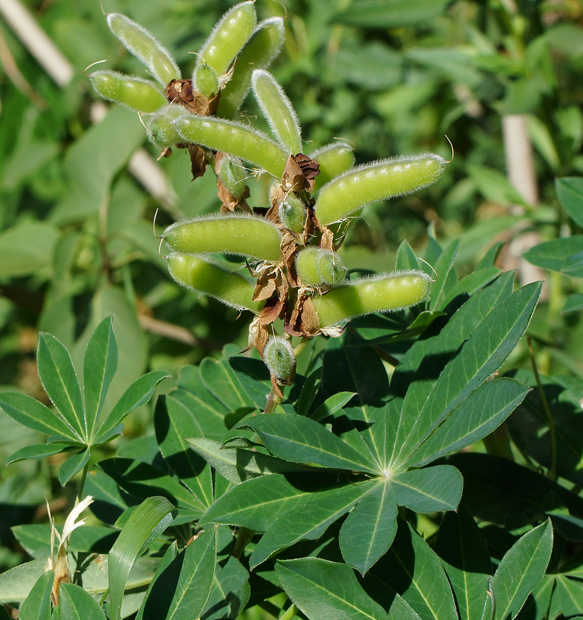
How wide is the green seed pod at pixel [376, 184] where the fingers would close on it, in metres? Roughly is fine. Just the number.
0.01
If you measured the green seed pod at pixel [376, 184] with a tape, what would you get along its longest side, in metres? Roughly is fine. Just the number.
0.04
